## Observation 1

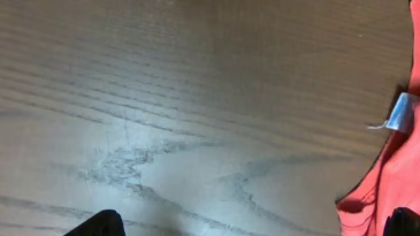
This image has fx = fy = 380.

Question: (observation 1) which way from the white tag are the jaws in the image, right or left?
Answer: left

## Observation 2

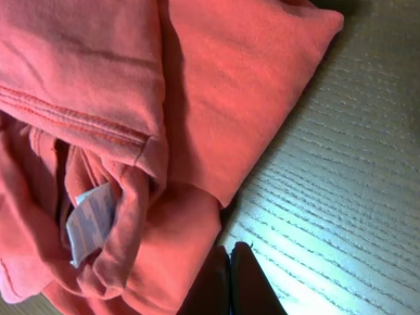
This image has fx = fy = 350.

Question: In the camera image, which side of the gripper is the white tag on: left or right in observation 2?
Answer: left

